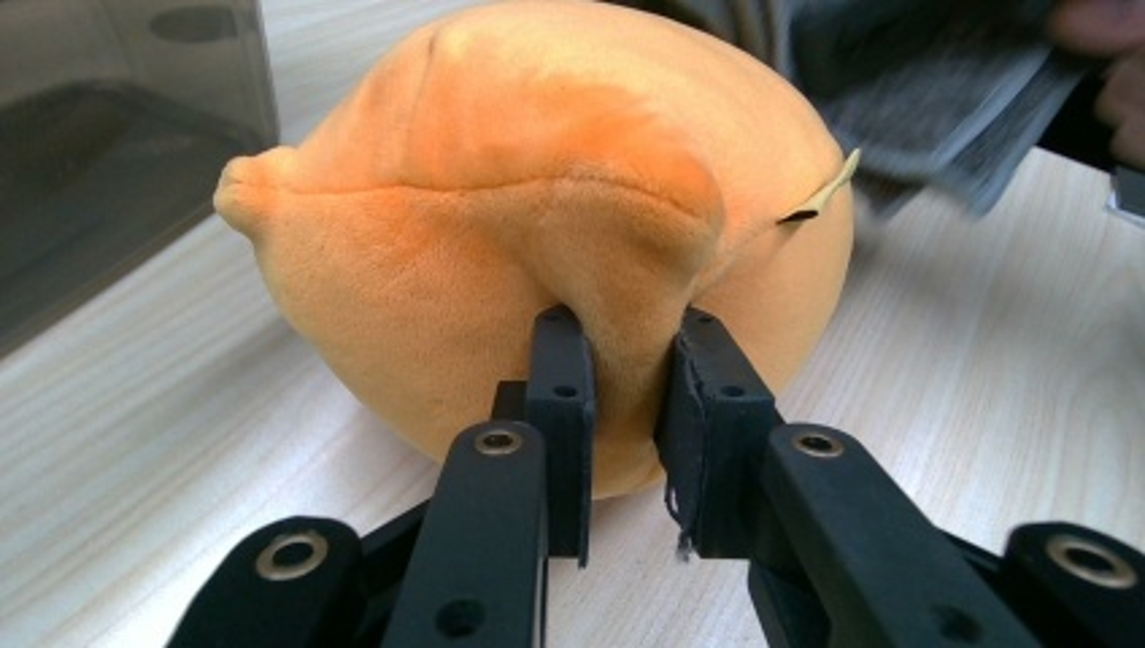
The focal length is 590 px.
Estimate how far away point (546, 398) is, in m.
0.07
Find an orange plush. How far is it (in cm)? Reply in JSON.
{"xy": [571, 157], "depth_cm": 8.6}
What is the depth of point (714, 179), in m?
0.09
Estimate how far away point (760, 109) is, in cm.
12.3
